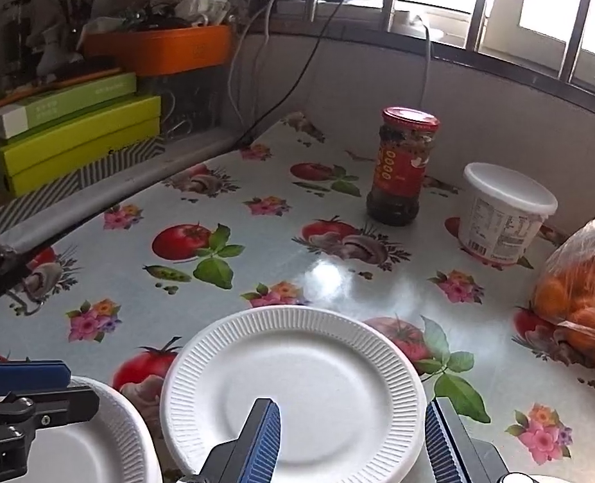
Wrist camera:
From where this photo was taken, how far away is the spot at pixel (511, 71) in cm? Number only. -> 46.2
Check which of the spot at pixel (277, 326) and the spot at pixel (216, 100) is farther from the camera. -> spot at pixel (216, 100)
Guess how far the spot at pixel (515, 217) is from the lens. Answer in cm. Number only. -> 37.6
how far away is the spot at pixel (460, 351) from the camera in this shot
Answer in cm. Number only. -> 30.1
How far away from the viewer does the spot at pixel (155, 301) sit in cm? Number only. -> 33.8
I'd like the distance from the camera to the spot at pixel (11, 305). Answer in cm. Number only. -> 32.4
